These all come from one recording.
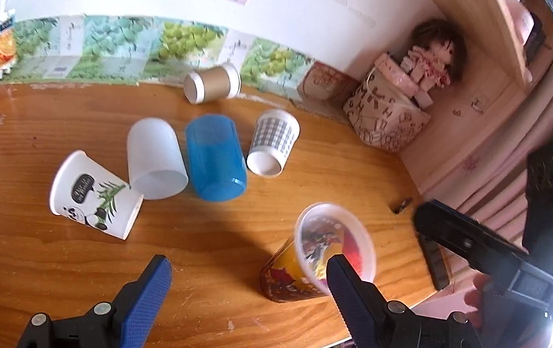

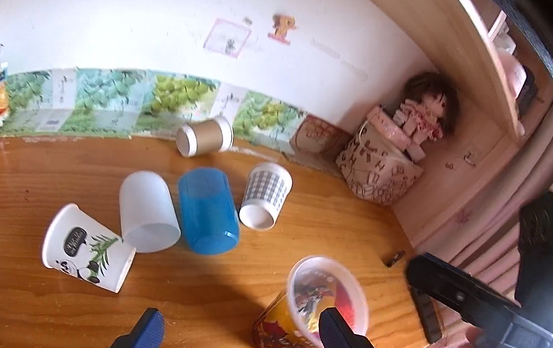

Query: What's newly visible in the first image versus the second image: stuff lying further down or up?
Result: down
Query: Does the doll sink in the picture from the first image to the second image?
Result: yes
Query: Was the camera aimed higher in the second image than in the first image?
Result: yes
